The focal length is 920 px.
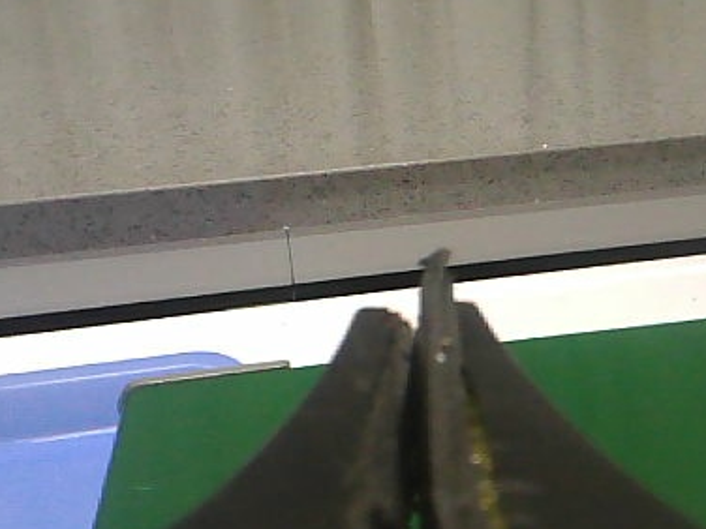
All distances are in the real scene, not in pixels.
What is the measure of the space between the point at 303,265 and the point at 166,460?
0.242 metres

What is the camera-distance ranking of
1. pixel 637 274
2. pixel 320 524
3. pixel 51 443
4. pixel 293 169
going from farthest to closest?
pixel 637 274
pixel 293 169
pixel 51 443
pixel 320 524

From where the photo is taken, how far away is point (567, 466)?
0.076m

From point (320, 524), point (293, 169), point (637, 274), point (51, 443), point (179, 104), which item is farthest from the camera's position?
point (179, 104)

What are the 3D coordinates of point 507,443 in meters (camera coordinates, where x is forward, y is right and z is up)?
(0.080, 0.013, -0.015)

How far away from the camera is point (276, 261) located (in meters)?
0.630

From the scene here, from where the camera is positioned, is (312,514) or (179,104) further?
(179,104)

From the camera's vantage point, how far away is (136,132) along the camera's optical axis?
0.685 metres

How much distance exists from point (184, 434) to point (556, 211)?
316 mm

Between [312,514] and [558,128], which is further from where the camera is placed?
[558,128]

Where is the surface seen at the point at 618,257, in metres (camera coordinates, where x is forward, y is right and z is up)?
(0.657, 0.191, 0.004)

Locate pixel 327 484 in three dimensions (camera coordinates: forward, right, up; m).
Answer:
(0.076, -0.002, -0.017)

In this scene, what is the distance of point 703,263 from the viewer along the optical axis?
647 mm

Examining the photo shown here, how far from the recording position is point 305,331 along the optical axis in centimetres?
60.8

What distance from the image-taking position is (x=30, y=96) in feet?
2.534

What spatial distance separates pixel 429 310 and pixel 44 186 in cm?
53.5

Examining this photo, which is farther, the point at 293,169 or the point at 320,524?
the point at 293,169

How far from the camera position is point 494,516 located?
7.1cm

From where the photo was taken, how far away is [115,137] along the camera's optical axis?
0.675m

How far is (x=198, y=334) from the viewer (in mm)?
615

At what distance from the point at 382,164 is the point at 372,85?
0.552 feet

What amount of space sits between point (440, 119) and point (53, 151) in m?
0.275
